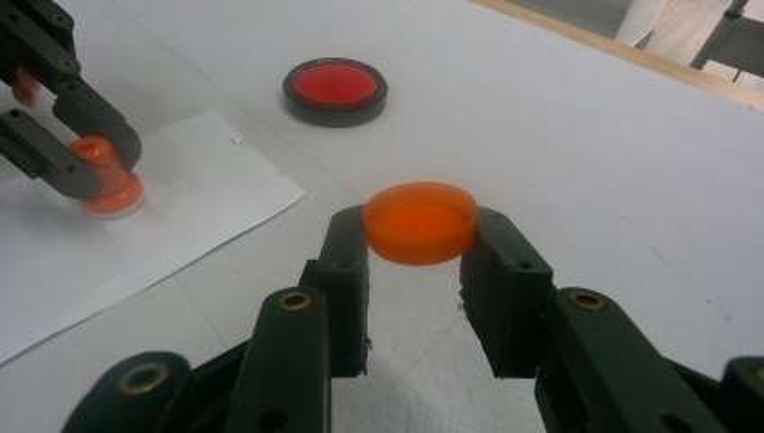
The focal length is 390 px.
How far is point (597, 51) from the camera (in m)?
0.351
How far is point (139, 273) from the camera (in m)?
0.165
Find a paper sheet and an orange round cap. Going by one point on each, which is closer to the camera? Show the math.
Paper sheet: at (80, 260), depth ≈ 16.7 cm
Orange round cap: at (420, 215), depth ≈ 10.8 cm
Compare the depths: 10.8 < 16.7
Answer: orange round cap
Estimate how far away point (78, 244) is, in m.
0.173
